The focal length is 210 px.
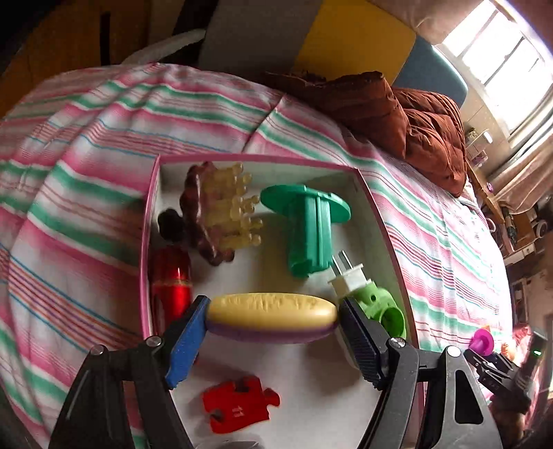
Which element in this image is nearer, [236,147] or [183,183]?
[183,183]

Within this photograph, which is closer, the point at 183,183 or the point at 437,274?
the point at 183,183

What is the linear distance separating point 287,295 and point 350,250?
0.360 ft

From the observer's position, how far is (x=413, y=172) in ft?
1.082

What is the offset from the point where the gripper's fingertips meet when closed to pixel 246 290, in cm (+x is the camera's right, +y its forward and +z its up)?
(-1.9, 1.4, 0.0)

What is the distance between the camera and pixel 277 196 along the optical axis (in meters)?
0.155

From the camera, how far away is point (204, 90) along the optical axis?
0.234 metres

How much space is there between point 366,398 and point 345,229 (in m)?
0.158

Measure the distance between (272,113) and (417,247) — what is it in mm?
258

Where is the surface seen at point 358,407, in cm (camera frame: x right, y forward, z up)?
(7.0, 12.7, -13.9)

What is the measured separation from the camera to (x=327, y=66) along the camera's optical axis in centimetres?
58.0

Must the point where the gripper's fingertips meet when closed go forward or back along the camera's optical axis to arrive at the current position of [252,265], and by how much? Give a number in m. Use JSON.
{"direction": "forward", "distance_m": 0.024}

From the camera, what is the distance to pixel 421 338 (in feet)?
0.563

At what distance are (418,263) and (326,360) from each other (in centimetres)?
17.4

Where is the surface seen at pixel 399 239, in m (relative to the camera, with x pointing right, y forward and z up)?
(0.148, 0.220, 0.003)

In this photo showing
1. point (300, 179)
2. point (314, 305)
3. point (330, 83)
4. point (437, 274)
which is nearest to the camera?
point (314, 305)

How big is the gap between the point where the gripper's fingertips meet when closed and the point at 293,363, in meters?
0.054

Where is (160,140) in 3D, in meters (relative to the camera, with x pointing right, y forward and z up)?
(-0.119, 0.180, 0.105)

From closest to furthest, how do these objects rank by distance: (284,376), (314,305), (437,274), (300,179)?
(314,305)
(284,376)
(300,179)
(437,274)

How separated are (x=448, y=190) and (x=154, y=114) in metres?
0.591

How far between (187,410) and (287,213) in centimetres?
16.3

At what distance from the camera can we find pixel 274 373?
0.126 metres

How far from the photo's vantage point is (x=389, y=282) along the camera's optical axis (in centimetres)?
16.6

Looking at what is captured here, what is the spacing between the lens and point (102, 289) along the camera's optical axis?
11.5 cm

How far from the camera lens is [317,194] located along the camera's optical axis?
15.1cm

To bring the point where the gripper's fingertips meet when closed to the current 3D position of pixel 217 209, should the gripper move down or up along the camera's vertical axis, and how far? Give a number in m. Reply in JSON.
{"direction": "up", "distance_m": 0.052}

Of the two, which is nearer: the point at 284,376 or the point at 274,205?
the point at 284,376
